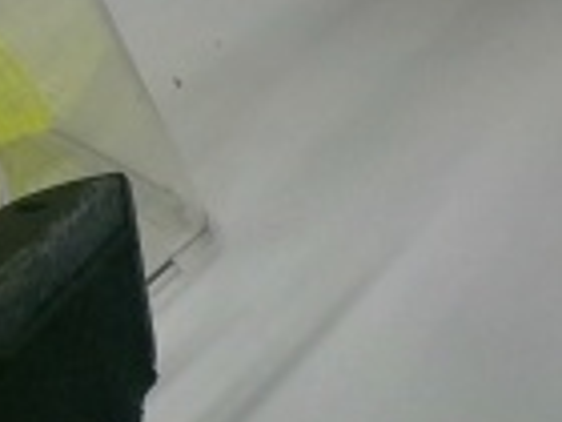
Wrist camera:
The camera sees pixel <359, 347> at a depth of 6.7 inches.
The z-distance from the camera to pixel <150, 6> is 11.7 inches.
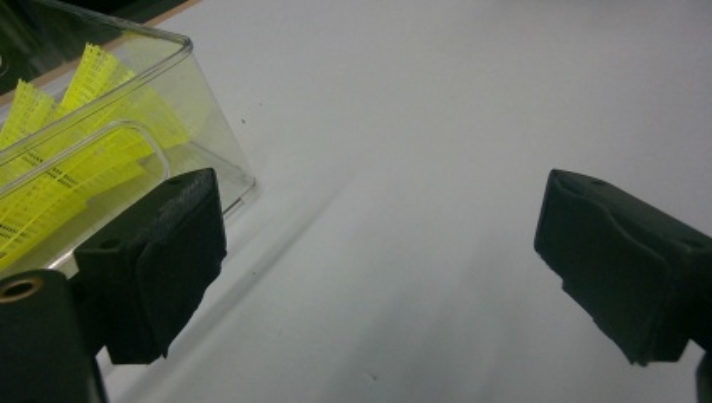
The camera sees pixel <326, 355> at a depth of 5.1 inches.
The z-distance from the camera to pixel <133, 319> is 2.6 inches.
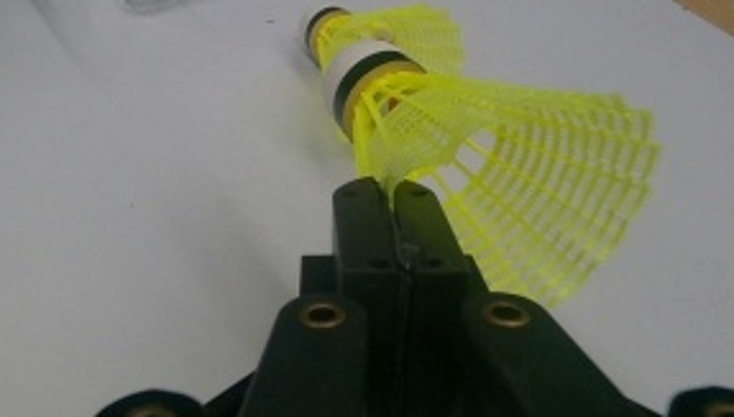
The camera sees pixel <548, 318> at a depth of 2.8 inches.
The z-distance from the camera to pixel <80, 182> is 8.3 inches.
